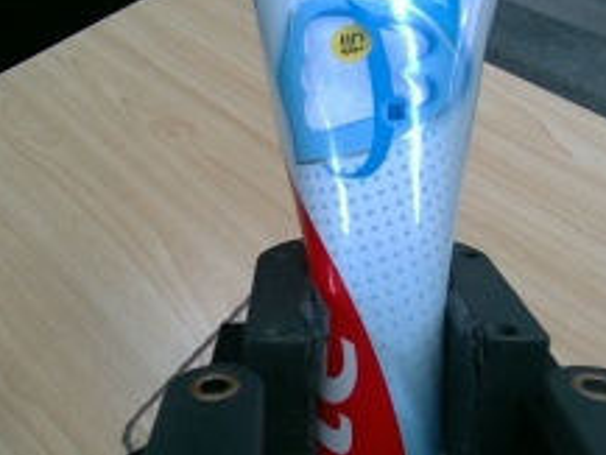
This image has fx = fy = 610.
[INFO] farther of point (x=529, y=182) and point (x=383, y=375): point (x=529, y=182)
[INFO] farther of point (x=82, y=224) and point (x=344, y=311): point (x=82, y=224)
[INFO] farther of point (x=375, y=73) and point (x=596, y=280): point (x=596, y=280)
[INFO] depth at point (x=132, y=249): 36.2 centimetres
